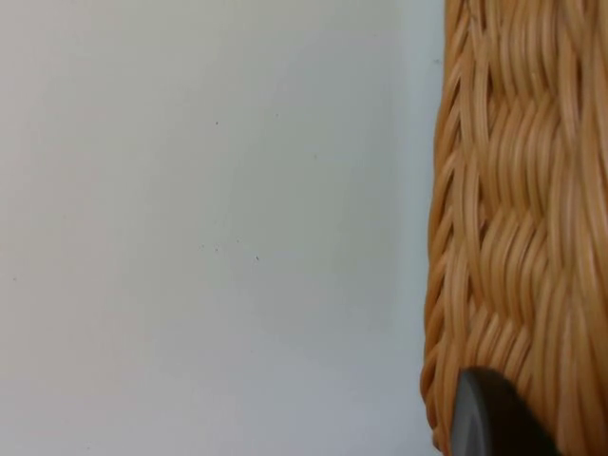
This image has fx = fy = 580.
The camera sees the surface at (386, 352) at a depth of 33.5 cm.
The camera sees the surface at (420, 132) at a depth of 35.2 cm.
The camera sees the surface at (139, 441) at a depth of 27.0 cm.
